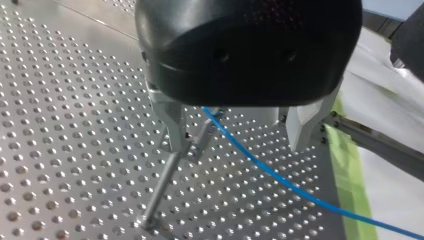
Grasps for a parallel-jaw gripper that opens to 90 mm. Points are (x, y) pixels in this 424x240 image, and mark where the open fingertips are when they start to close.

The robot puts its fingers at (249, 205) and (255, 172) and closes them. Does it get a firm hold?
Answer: No

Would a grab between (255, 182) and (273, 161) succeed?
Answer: Yes

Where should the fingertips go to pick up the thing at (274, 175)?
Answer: [[252, 178], [255, 151]]

